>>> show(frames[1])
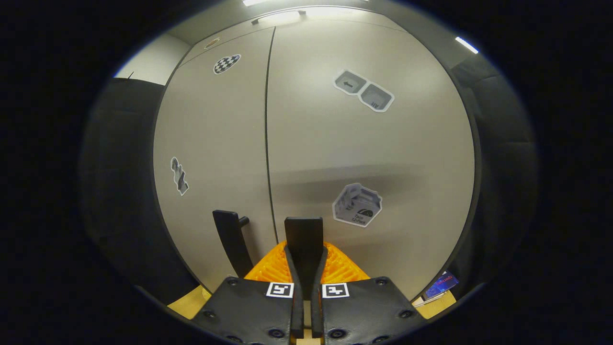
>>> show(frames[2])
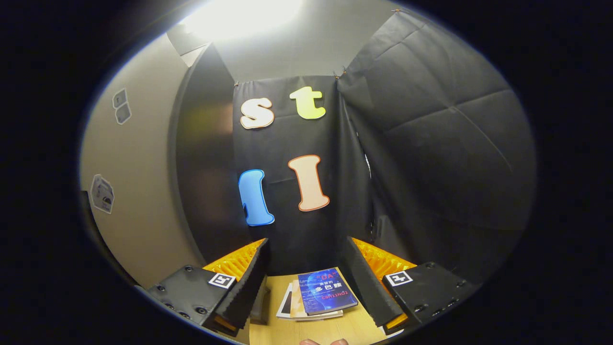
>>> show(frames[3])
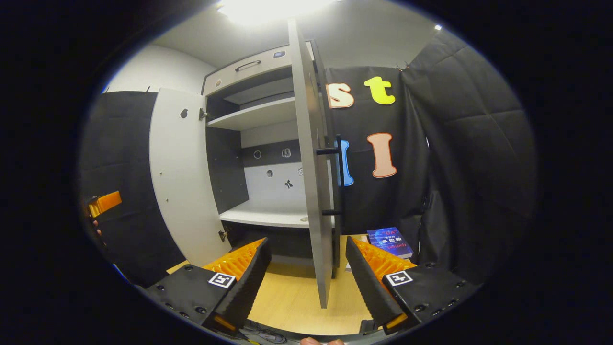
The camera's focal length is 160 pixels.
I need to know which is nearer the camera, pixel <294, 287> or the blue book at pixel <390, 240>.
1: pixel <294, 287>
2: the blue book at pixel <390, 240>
1
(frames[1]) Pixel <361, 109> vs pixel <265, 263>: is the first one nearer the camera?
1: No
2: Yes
1
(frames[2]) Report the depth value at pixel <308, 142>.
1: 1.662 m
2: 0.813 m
2
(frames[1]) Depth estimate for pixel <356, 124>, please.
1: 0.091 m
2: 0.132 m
2
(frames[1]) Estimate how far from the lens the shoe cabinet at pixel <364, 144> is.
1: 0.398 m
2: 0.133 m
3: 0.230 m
2
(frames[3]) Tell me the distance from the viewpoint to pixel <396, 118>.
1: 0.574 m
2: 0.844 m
2
